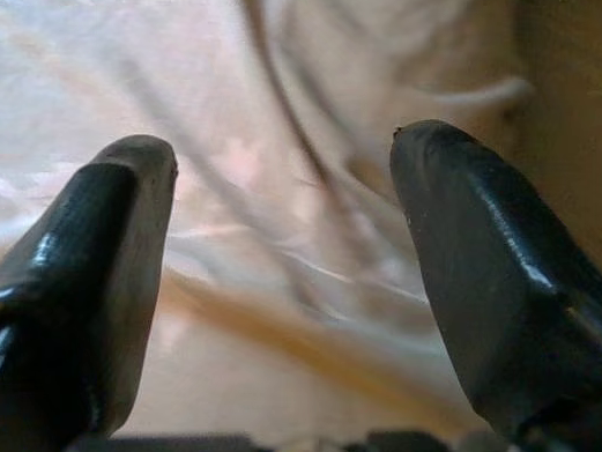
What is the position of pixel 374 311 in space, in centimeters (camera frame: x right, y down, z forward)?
(2.4, 2.8, 15.5)

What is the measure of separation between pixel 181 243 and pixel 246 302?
0.109 ft

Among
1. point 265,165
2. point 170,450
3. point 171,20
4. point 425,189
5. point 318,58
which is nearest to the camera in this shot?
point 170,450

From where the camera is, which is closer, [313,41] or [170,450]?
[170,450]

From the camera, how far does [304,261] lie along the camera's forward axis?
0.159 metres

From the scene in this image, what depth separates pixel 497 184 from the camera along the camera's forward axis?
69 millimetres

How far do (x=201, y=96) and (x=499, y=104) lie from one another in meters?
0.135

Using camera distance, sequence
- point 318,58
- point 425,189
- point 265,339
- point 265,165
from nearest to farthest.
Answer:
point 425,189 → point 265,339 → point 265,165 → point 318,58

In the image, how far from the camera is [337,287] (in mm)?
158

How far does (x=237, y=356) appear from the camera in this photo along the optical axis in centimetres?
15.0

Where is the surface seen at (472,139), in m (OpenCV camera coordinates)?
(0.030, -0.015, 0.082)

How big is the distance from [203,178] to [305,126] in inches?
1.85

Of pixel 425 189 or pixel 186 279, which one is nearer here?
pixel 425 189

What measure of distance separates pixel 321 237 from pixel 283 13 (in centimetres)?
13.6

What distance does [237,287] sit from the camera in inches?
6.14

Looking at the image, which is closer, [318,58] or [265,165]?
[265,165]

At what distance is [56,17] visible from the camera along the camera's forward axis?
287 mm

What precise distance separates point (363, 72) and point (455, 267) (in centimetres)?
15.7

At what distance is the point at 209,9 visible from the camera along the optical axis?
252 millimetres

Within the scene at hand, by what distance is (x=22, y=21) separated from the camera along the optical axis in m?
0.292

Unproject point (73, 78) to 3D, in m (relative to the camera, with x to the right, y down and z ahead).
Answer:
(-0.126, -0.082, 0.247)

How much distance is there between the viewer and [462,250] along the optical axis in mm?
73
